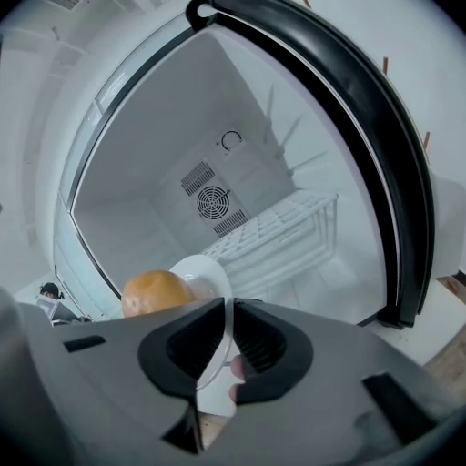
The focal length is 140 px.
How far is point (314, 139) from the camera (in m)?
0.10
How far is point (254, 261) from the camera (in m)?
0.36
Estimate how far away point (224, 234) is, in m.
0.35
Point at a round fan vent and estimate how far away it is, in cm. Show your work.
Location: (213, 197)
Opposite edges: (212, 186), (212, 218)
Apparent size = 218 - 186 = 32 px
True size ≈ 7.9 cm
Depth = focal length · true size / apparent size = 140 · 7.9 / 32 = 34.6 cm
